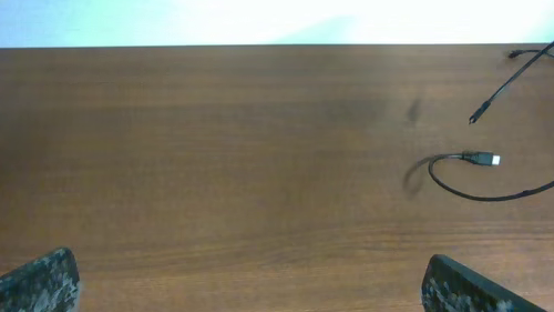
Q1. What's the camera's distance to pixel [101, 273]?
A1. 43.3cm from the camera.

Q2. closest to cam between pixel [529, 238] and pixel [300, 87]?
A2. Pixel [529, 238], I think.

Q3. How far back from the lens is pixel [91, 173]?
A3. Roughly 50.3cm from the viewpoint.

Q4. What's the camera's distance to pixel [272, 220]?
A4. Maybe 50.0cm.

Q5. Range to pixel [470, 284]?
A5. It's roughly 8.1cm from the lens.

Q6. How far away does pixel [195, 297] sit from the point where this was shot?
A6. About 43.4cm.

